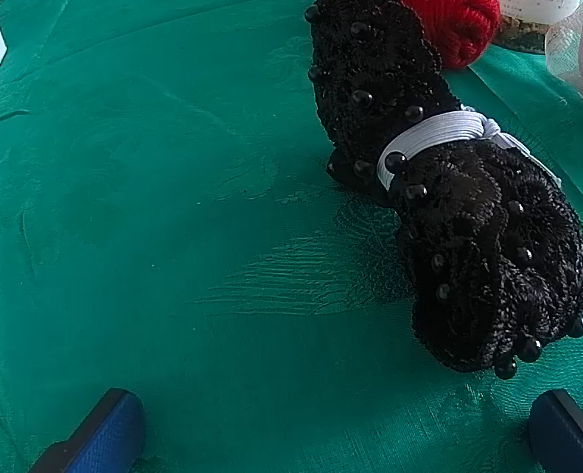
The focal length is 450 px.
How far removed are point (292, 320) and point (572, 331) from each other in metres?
0.074

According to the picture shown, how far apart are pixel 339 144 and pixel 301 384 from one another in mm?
69

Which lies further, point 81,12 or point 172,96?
point 81,12

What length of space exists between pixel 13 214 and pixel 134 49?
0.131 metres

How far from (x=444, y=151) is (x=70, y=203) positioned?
138mm

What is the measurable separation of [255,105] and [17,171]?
0.377 ft

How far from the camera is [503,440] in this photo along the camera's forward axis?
9.6 centimetres

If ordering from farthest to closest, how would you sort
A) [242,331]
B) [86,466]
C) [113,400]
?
[242,331]
[113,400]
[86,466]

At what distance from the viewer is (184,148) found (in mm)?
178

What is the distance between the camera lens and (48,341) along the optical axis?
12.6 cm

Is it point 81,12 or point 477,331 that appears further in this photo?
point 81,12

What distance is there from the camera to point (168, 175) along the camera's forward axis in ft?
0.549

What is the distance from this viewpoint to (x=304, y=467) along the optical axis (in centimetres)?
9.8

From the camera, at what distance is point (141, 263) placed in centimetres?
14.2

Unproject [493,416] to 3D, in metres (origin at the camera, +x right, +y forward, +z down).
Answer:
(0.051, 0.101, 0.046)

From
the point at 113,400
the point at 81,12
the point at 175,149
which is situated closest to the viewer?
the point at 113,400

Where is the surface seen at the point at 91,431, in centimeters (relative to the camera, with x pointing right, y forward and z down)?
(-4.6, 8.8, 4.2)

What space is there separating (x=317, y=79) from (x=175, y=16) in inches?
7.66

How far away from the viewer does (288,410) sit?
4.25 inches

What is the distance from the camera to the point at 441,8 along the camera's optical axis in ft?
0.556

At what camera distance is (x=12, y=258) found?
0.149 metres

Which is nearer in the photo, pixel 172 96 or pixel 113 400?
pixel 113 400

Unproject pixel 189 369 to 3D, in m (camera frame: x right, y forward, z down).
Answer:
(-0.028, 0.117, 0.035)
